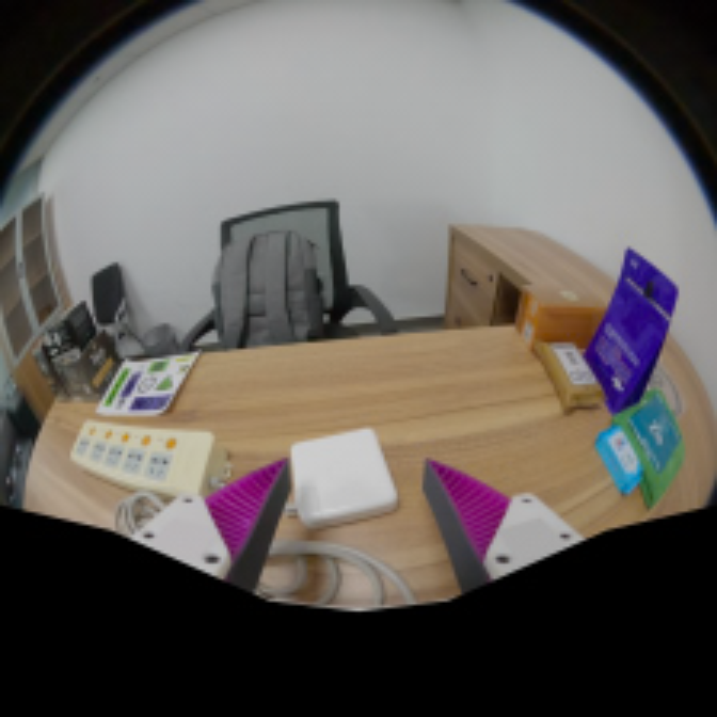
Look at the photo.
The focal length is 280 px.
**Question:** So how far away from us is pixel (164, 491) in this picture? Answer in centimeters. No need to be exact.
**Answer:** 19 cm or so.

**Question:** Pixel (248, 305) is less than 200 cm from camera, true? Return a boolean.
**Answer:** true

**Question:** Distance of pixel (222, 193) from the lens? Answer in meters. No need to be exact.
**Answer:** 1.10 m.

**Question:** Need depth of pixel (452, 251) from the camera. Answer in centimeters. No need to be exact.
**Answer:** The camera is 102 cm from pixel (452, 251).

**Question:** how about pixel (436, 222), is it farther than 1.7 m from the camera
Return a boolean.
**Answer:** false

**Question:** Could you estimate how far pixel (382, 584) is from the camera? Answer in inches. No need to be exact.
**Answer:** It's about 6 in away.

